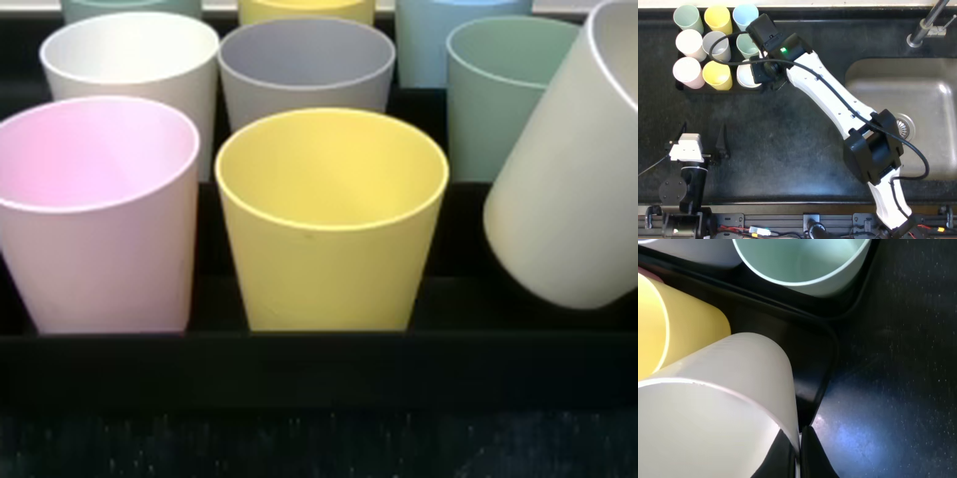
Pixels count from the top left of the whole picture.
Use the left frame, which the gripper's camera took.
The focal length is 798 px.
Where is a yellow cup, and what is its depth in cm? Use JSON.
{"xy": [332, 229], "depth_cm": 23.5}
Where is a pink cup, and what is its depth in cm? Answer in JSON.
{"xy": [87, 216], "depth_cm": 23.7}
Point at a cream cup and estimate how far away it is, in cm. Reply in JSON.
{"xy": [632, 155], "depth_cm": 21.7}
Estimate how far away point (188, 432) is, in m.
0.281
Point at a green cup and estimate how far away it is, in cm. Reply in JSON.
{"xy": [497, 82], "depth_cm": 31.7}
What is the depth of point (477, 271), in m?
0.350
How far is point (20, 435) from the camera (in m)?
0.279
